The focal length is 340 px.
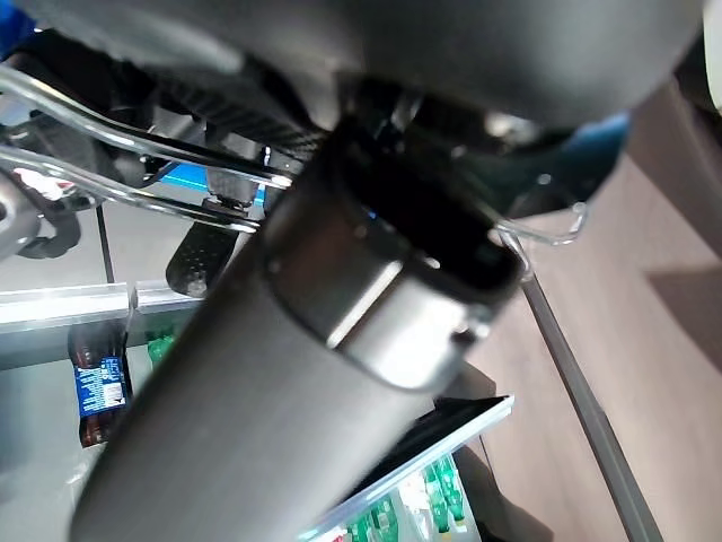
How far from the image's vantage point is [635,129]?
84.7 centimetres

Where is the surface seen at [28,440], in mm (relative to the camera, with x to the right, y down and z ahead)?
(-577, 268, 580)

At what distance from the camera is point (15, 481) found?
0.551 meters

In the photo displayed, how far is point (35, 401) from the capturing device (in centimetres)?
60.3

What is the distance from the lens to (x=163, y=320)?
21.90 inches

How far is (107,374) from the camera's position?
1.588 feet

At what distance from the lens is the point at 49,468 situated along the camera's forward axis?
583 mm

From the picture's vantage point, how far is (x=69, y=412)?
626 mm

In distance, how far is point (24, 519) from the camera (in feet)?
1.778

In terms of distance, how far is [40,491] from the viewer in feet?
1.855

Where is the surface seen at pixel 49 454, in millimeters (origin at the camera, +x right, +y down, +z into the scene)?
(-549, 295, 589)
